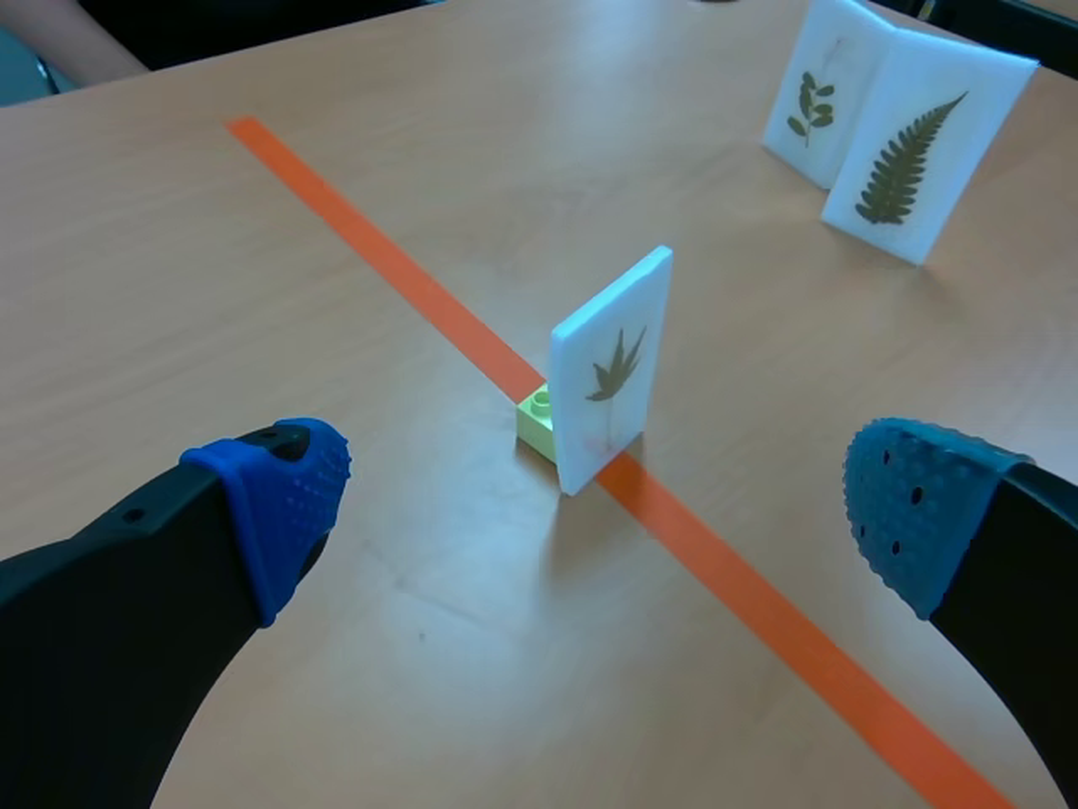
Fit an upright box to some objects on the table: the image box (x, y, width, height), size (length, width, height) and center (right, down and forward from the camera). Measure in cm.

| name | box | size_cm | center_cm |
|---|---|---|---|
| white leaf print card | [547, 246, 125, 250] | [5.7, 1.5, 9.0] | [2.4, -0.2, 23.6] |

